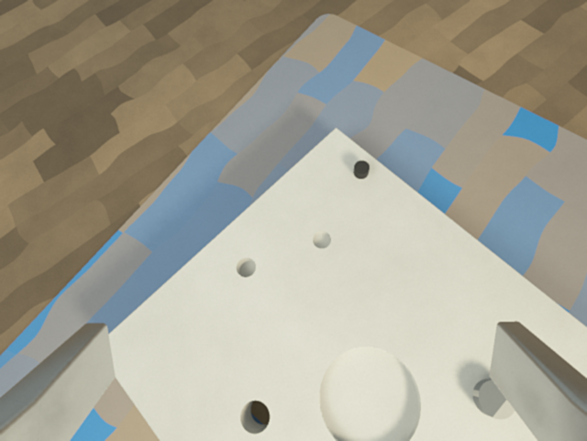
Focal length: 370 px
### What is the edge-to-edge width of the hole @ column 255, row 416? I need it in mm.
16 mm.

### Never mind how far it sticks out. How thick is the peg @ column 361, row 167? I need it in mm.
10 mm.

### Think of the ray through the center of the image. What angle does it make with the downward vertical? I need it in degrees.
21°.

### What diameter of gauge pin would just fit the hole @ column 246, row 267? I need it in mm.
12 mm.

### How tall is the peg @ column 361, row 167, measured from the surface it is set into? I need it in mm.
7 mm.

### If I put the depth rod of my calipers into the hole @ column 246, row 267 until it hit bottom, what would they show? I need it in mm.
8 mm.

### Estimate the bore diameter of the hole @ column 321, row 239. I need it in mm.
11 mm.

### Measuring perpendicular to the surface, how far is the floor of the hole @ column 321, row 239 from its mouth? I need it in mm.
4 mm.

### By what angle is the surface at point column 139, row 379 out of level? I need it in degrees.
0°.

